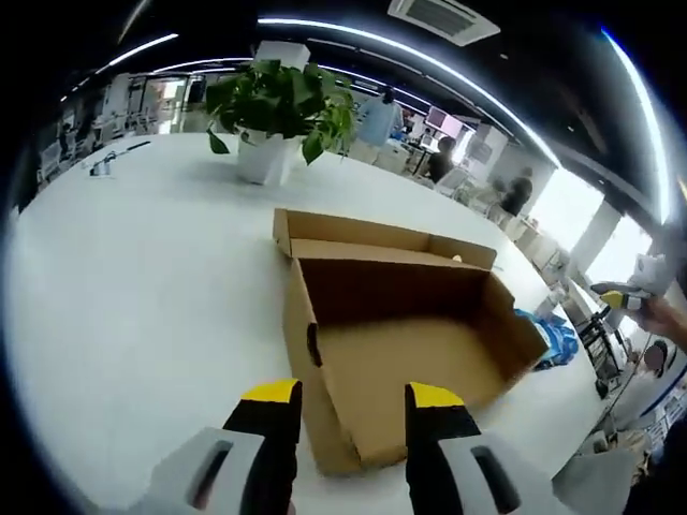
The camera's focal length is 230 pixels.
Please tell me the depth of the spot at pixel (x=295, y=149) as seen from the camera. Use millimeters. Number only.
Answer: 427
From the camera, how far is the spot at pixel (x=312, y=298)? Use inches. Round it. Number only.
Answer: 8
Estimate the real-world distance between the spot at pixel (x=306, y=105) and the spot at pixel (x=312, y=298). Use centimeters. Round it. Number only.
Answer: 36
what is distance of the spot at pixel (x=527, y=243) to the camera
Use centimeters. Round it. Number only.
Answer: 330
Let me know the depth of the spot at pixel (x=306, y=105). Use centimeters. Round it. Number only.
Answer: 32
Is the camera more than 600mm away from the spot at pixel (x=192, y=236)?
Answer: No.
